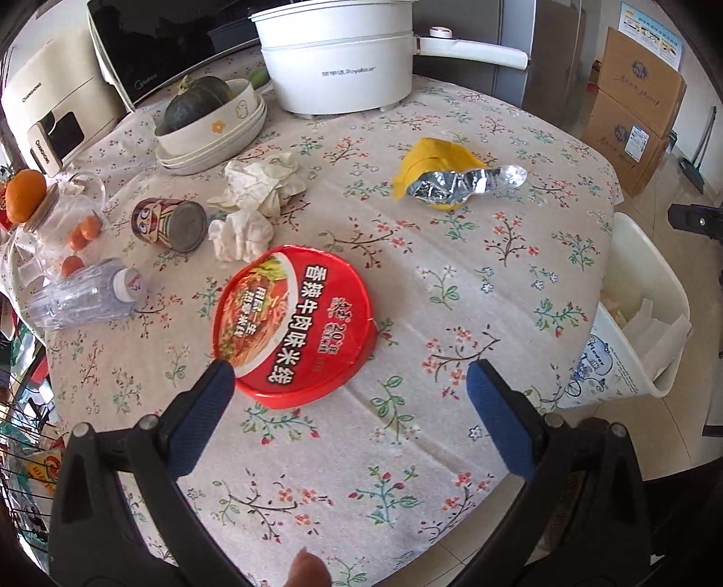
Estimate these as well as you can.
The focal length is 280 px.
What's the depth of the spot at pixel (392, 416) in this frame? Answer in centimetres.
About 15.5 cm.
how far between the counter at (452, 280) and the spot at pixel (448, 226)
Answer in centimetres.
About 5.3 cm.
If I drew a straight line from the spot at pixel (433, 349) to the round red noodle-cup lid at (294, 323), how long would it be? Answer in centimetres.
About 9.4 cm.
